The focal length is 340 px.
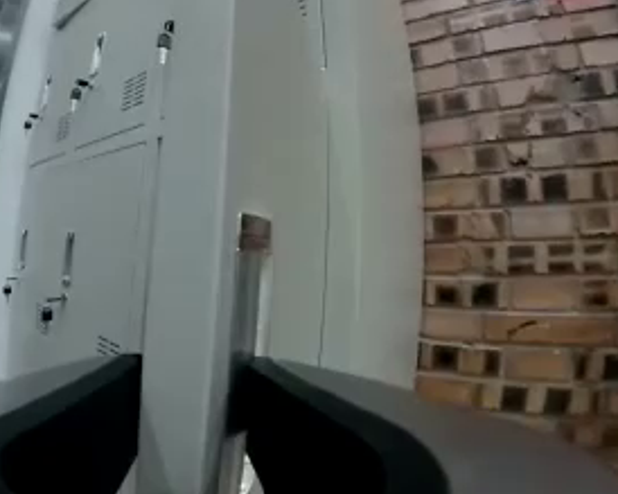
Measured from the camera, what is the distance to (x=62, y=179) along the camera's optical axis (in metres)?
0.578

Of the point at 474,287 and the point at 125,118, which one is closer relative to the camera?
the point at 125,118

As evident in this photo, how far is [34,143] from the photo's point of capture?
0.671m

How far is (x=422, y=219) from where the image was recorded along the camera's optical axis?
66.4 centimetres

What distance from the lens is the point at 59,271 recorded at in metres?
0.555

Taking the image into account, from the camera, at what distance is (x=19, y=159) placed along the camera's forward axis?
67.8cm

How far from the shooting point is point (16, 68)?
63.8 centimetres

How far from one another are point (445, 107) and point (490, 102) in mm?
87

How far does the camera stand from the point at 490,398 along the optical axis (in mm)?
621

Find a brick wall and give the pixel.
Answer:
[562, 131]

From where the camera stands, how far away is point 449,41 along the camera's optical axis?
0.656m

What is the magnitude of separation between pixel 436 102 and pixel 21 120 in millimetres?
1043

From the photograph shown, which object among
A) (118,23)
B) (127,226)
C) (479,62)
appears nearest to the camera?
(127,226)

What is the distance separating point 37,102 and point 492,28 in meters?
1.150

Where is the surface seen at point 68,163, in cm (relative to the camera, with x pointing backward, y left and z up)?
(-56.9, 48.7, 16.9)

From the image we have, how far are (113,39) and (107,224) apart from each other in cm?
39.4

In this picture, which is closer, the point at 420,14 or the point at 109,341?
the point at 109,341

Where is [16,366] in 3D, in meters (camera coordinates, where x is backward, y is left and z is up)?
(-0.644, 0.710, -0.337)
